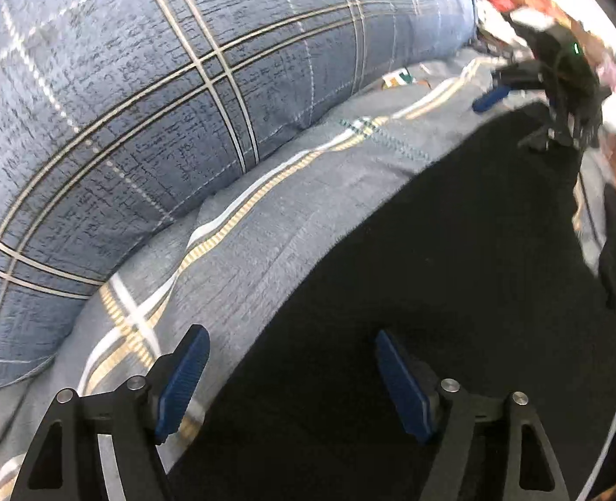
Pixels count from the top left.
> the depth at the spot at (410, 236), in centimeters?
13.6 centimeters
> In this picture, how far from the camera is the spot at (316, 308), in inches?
4.9 inches
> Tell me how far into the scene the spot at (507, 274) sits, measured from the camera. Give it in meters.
0.119 meters
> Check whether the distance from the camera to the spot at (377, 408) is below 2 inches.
No
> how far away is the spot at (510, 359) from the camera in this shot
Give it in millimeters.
98 millimeters
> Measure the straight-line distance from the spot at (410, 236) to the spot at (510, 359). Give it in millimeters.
86 millimeters
